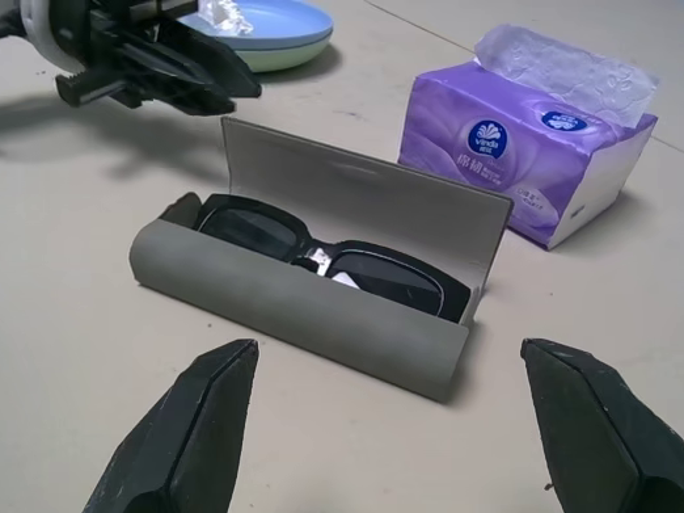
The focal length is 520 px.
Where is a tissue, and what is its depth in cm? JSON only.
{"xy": [608, 88], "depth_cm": 28.5}
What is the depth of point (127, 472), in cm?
7.8
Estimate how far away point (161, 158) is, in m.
0.338
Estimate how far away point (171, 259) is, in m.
0.231
